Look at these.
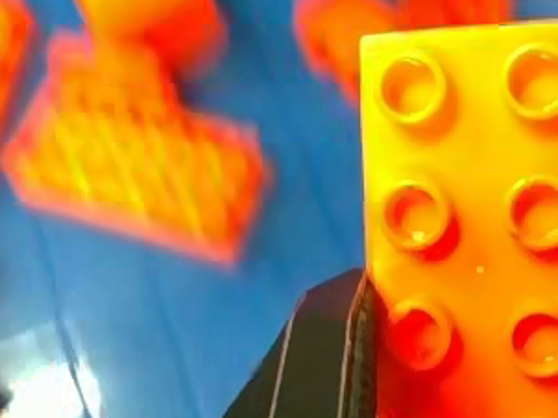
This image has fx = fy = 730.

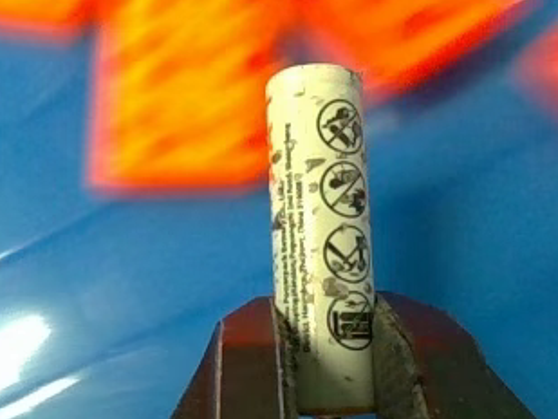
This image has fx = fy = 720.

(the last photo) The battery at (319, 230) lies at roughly 10 centimeters from the camera.
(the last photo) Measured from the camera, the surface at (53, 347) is 13 centimeters away.
